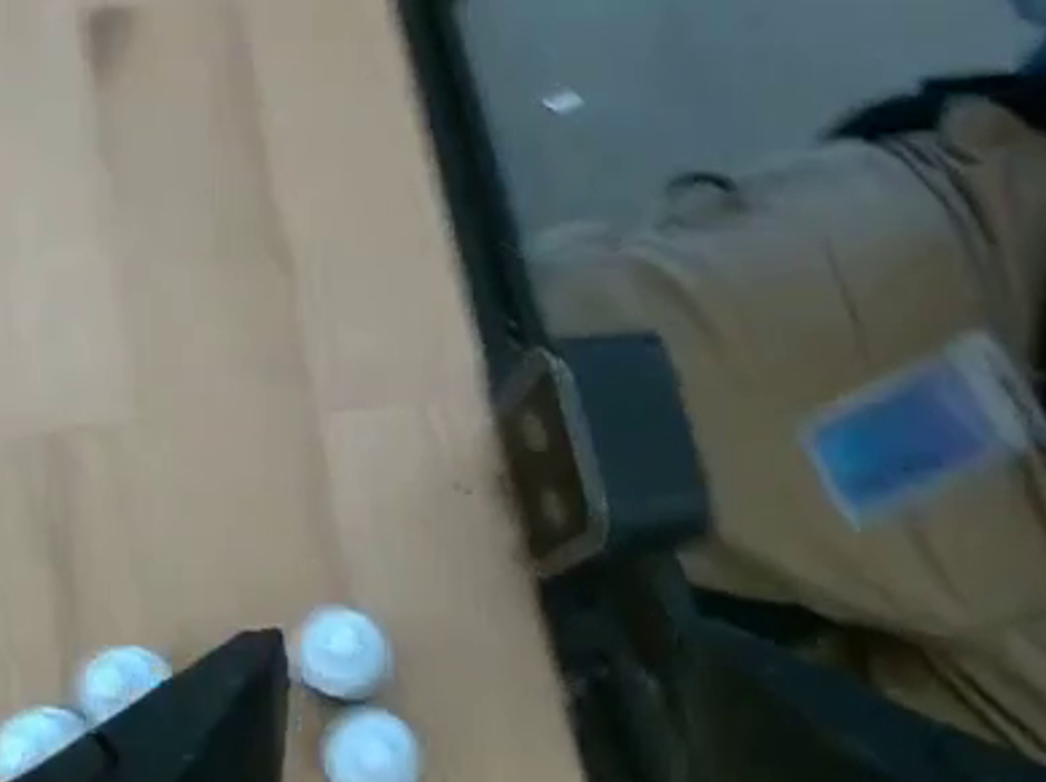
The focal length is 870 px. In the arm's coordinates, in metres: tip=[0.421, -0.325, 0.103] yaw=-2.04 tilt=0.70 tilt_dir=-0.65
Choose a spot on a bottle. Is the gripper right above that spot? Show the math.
Bottle: at (342, 643)
Going straight down, the gripper lands at: (377, 718)
Offset right in the picture ≈ -0.011 m
Offset up in the picture ≈ 0.009 m
Picture right, in the arm's axes = (cos(yaw), sin(yaw)) = (cos(-2.04), sin(-2.04)) = (-0.452, -0.892)
Picture up, in the arm's axes = (-sin(yaw), cos(yaw)) = (0.892, -0.452)
Move = offset right × picture right + offset up × picture up = -0.011 × (-0.452, -0.892) + 0.009 × (0.892, -0.452) = (0.013, 0.006) m
Target = tip + move = (0.421, -0.325) + (0.013, 0.006) = (0.434, -0.319) m
Distance to move = √(0.013² + 0.006²) = 0.014 m
Lined up (within 0.02 m)? 0.014 < 0.02, so yes
